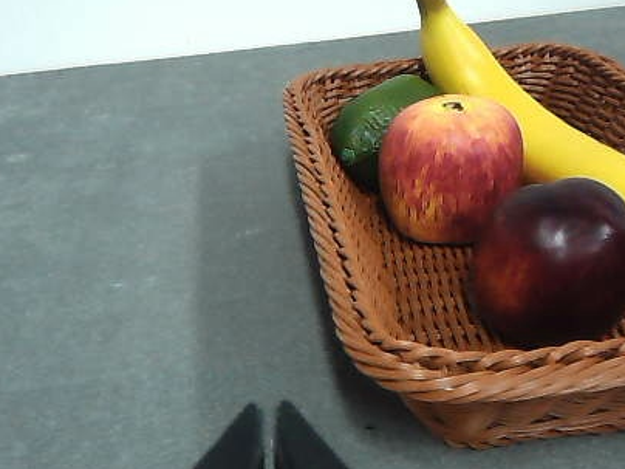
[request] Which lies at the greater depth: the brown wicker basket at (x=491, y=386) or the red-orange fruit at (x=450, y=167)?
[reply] red-orange fruit
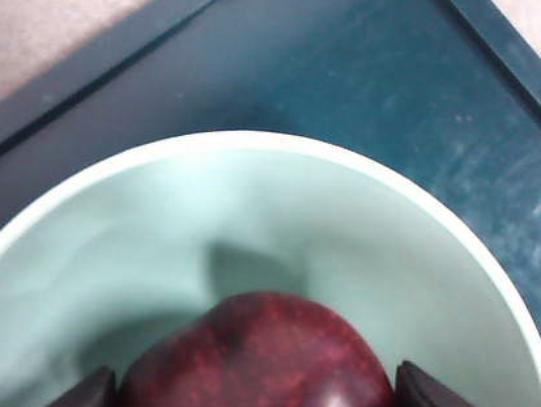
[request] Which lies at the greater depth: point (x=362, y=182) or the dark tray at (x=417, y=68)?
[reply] dark tray at (x=417, y=68)
